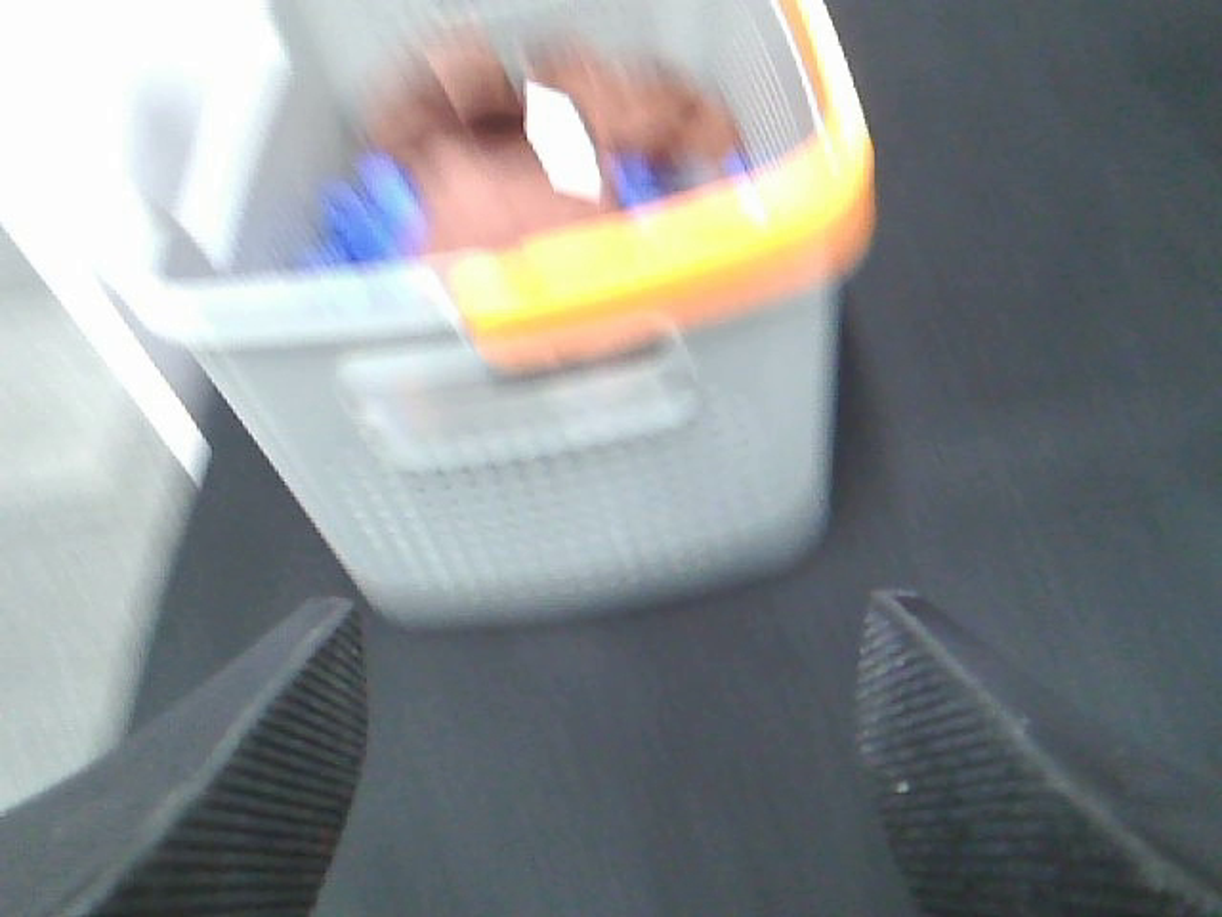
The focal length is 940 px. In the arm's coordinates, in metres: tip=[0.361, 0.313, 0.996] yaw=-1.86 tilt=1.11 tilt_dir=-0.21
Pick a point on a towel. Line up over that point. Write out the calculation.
Towel: at (480, 161)
Spot straight below the gripper: below the picture
Gap right in the picture ≈ -0.092 m
Gap up in the picture ≈ 0.393 m
Picture right, in the arm's axes = (cos(yaw), sin(yaw)) = (cos(-1.86), sin(-1.86)) = (-0.285, -0.958)
Picture up, in the arm's axes = (-sin(yaw), cos(yaw)) = (0.958, -0.285)
Move = gap right × picture right + gap up × picture up = -0.092 × (-0.285, -0.958) + 0.393 × (0.958, -0.285) = (0.403, -0.024) m
Target = tip + move = (0.361, 0.313) + (0.403, -0.024) = (0.764, 0.289) m
Distance to move = √(0.403² + (-0.024)²) = 0.404 m
Lined up before moving (within 0.02 m)? 0.404 ≥ 0.02, so no
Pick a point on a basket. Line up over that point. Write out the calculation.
Basket: at (594, 480)
Spot straight below the gripper: below the picture
Gap right in the picture ≈ -0.030 m
Gap up in the picture ≈ 0.177 m
Picture right, in the arm's axes = (cos(yaw), sin(yaw)) = (cos(-1.86), sin(-1.86)) = (-0.285, -0.958)
Picture up, in the arm's axes = (-sin(yaw), cos(yaw)) = (0.958, -0.285)
Move = gap right × picture right + gap up × picture up = -0.030 × (-0.285, -0.958) + 0.177 × (0.958, -0.285) = (0.178, -0.022) m
Target = tip + move = (0.361, 0.313) + (0.178, -0.022) = (0.539, 0.291) m
Distance to move = √(0.178² + (-0.022)²) = 0.179 m
Lined up before moving (within 0.02 m)? 0.179 ≥ 0.02, so no
